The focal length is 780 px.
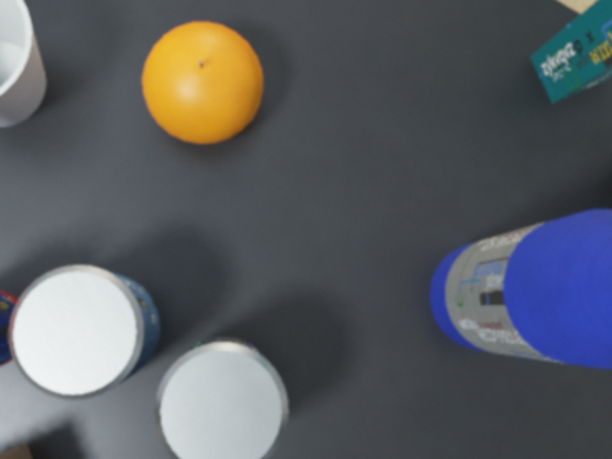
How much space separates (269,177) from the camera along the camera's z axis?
1.831 ft

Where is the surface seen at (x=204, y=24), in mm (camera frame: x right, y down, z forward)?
(-66, -134, 505)

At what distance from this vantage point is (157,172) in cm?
55.1

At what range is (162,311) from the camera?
21.29 inches

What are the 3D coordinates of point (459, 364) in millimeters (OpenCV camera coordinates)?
(108, 95, 557)

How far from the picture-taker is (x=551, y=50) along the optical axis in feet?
1.818

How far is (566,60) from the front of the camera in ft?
1.776

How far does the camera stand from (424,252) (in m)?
0.563

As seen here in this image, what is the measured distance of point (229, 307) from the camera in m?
0.546

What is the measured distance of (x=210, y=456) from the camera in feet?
1.402

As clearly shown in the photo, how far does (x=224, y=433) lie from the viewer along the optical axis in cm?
42.9
